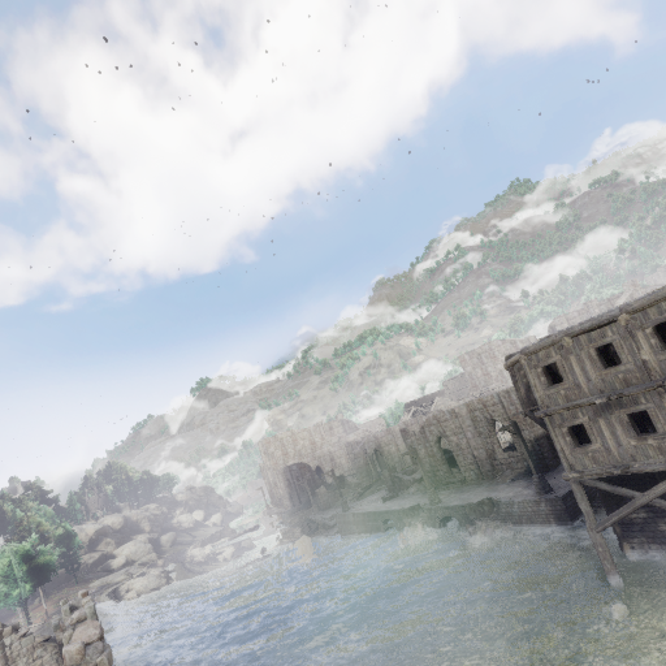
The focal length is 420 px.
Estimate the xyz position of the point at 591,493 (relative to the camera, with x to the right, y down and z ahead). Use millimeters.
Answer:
(15881, 10004, 24821)

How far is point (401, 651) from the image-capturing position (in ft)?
59.4

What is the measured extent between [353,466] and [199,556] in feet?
109

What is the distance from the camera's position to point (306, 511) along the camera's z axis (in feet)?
185

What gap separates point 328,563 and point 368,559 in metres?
5.14

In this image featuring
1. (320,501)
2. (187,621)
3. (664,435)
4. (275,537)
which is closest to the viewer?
(664,435)

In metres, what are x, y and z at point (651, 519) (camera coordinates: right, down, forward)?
(13.61, 8.07, 17.18)

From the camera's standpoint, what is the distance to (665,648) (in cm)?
1247

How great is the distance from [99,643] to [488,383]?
55.1 meters

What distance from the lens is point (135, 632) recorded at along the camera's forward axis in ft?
115

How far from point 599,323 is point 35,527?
82.9 meters

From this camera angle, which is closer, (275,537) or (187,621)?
(187,621)

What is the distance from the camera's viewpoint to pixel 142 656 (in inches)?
1130

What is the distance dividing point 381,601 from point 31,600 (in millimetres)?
73544

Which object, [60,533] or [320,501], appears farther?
[60,533]

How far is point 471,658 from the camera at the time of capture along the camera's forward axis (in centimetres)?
1563

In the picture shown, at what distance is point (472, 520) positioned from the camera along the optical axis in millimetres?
28975

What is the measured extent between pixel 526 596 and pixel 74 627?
60.0 feet

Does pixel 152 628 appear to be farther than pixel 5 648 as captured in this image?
Yes

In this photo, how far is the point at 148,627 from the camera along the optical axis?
3544 centimetres

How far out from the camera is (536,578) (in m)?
19.6

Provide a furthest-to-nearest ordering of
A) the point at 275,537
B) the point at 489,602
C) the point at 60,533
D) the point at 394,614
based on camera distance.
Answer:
the point at 60,533 > the point at 275,537 > the point at 394,614 > the point at 489,602

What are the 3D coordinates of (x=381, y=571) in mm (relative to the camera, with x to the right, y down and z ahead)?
(3502, 17161, 28604)
